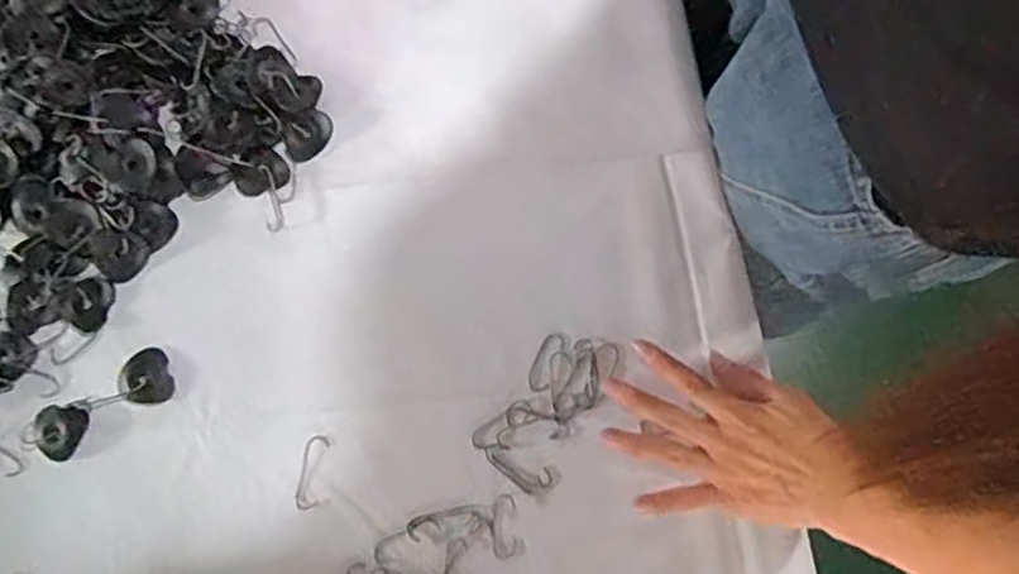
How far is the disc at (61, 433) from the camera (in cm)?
50.4
